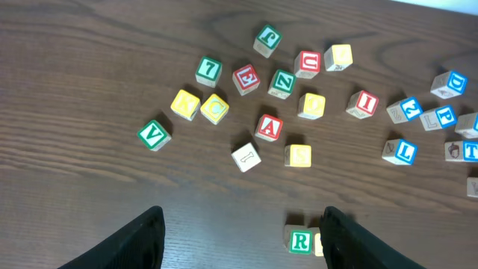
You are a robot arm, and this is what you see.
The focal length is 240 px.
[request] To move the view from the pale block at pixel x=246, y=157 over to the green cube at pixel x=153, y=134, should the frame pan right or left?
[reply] left
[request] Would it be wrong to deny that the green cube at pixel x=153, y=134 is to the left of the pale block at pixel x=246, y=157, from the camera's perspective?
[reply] yes
